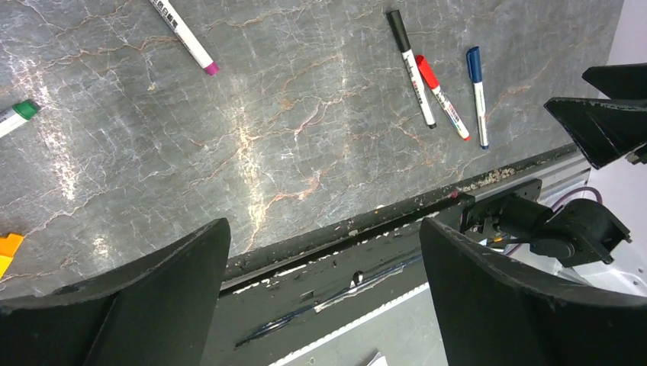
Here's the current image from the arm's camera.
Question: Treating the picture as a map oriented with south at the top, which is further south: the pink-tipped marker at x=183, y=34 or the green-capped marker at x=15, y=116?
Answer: The pink-tipped marker.

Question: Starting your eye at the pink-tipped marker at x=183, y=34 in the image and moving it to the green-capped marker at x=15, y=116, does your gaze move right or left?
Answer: Left.

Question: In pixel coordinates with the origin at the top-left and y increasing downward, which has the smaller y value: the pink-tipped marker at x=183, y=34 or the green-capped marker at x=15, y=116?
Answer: The pink-tipped marker.

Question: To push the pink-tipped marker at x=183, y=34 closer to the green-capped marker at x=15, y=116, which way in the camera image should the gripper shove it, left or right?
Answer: Left.

